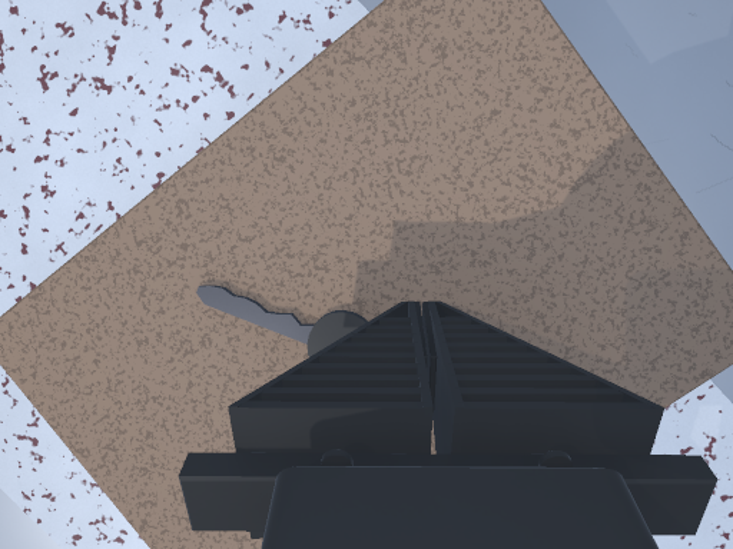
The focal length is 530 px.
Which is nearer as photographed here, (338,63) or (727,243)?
(338,63)

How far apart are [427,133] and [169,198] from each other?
0.227 ft

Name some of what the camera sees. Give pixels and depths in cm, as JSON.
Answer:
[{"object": "box", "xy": [365, 222], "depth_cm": 13.8}, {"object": "key", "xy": [282, 322], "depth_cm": 14.0}]

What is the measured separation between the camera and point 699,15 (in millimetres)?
177

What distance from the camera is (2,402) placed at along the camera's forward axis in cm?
21.2

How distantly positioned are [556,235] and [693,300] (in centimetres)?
3.8

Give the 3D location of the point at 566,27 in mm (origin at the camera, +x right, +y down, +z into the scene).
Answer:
(68, -84, 181)

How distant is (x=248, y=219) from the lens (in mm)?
140

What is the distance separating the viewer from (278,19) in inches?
7.34

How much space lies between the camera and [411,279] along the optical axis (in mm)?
139

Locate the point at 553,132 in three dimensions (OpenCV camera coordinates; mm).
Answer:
(46, -35, 132)

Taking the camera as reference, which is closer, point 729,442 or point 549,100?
point 549,100

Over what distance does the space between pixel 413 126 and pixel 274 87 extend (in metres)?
0.077

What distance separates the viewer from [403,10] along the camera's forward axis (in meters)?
0.131

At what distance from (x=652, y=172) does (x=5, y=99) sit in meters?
0.218

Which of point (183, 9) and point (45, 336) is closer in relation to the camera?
point (45, 336)

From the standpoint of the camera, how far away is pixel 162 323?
0.145m

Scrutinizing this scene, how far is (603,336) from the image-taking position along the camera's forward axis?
0.137 m
